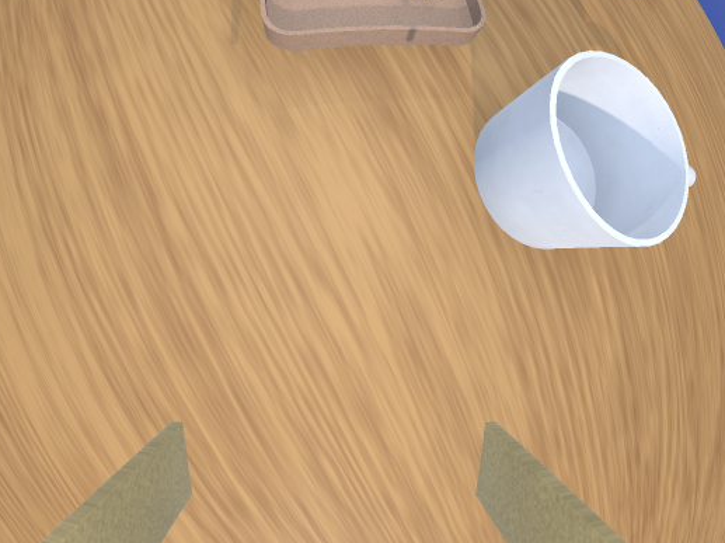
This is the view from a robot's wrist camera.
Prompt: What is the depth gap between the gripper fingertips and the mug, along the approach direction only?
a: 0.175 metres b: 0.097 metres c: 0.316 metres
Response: b

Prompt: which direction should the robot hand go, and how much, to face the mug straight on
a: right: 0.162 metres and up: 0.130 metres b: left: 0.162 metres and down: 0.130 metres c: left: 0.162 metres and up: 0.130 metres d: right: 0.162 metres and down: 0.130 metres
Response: a

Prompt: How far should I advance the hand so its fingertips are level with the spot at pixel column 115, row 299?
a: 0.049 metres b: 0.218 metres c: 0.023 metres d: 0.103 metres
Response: d

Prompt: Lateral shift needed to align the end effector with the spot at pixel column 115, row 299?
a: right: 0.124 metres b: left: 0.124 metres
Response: b

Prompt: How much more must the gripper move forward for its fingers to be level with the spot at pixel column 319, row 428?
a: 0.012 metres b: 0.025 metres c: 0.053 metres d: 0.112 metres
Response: d

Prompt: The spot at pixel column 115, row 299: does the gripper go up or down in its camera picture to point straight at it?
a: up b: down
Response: a

